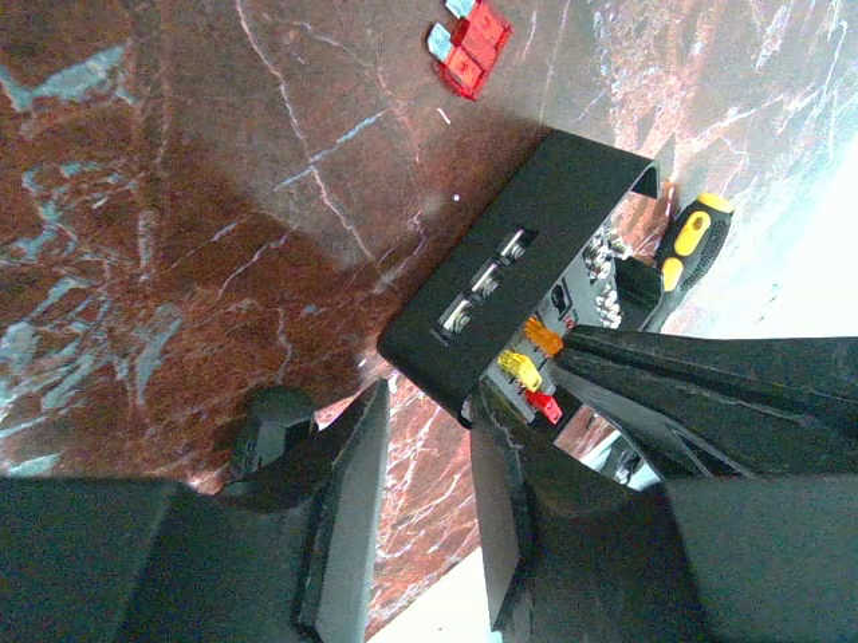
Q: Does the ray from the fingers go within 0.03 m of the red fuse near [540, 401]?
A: Nope.
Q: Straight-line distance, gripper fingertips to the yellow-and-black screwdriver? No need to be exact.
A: 0.18 m.
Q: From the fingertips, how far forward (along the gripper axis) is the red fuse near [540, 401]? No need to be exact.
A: 0.01 m.
